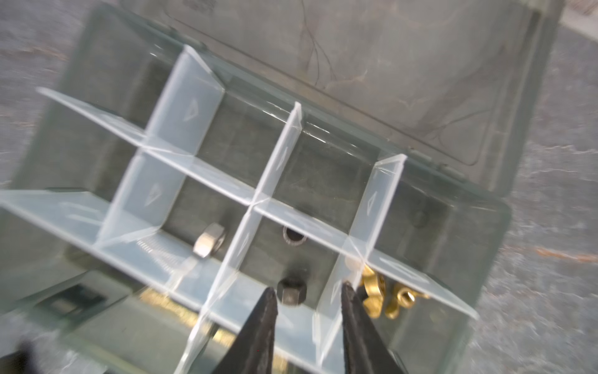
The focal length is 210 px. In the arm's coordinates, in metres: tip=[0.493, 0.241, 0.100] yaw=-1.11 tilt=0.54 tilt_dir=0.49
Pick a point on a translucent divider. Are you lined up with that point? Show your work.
Translucent divider: at (375, 200)
Where the gripper would land: (310, 256)
Gap right in the image ~ 0.042 m
Gap up in the image ~ 0.044 m
Image right, in the arm's axes = (cos(yaw), sin(yaw)) = (cos(-1.11), sin(-1.11)) = (0.445, -0.896)
Image up, in the arm's axes = (-sin(yaw), cos(yaw)) = (0.896, 0.445)
Move = gap right * image right + gap up * image up = 0.042 * (0.445, -0.896) + 0.044 * (0.896, 0.445) = (0.058, -0.018) m
Target = tip + move = (0.493, 0.241) + (0.058, -0.018) = (0.551, 0.223) m
Length of the move = sqrt(0.058**2 + (-0.018)**2) = 0.061 m
Lined up (within 0.02 m)? 0.061 >= 0.02, so no
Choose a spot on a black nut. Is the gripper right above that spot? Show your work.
Black nut: at (291, 291)
Where the gripper would land: (310, 256)
Gap right in the image ~ -0.014 m
Gap up in the image ~ -0.020 m
Image right, in the arm's axes = (cos(yaw), sin(yaw)) = (cos(-1.11), sin(-1.11)) = (0.445, -0.896)
Image up, in the arm's axes = (-sin(yaw), cos(yaw)) = (0.896, 0.445)
Move = gap right * image right + gap up * image up = -0.014 * (0.445, -0.896) + (-0.020) * (0.896, 0.445) = (-0.024, 0.004) m
Target = tip + move = (0.493, 0.241) + (-0.024, 0.004) = (0.469, 0.245) m
Length of the move = sqrt((-0.024)**2 + 0.004**2) = 0.024 m
Lined up (within 0.02 m)? 0.024 >= 0.02, so no
